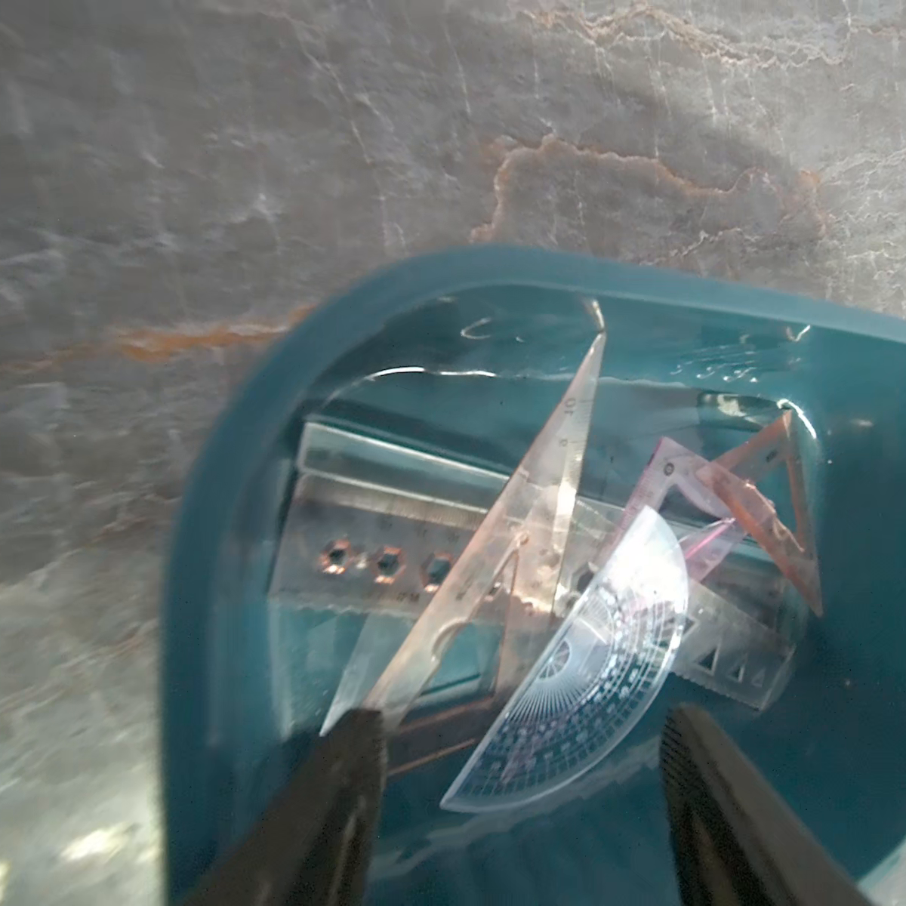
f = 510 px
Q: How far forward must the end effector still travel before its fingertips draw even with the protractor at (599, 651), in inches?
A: 2.3 inches
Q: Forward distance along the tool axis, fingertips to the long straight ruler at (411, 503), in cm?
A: 5.2 centimeters
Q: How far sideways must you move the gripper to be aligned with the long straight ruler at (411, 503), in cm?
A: 2.7 centimeters left
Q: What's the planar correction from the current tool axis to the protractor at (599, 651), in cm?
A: 2.9 centimeters right, 4.4 centimeters down
